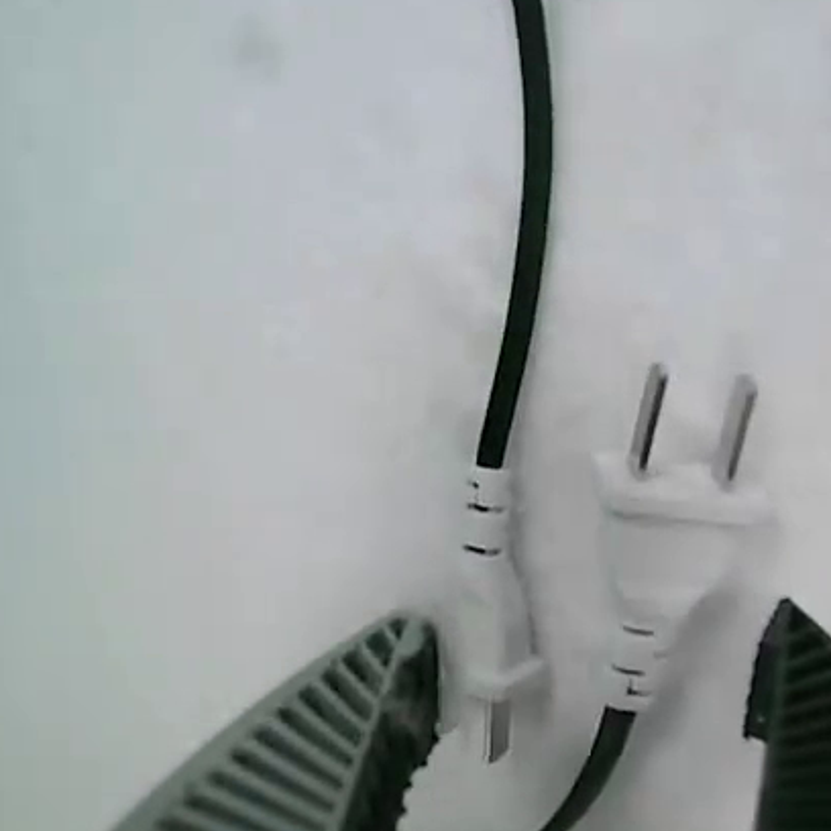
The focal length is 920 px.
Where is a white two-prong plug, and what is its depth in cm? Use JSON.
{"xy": [677, 518], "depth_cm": 12.8}
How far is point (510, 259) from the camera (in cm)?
14.6
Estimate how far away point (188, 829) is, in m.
0.089
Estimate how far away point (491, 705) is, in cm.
16.0
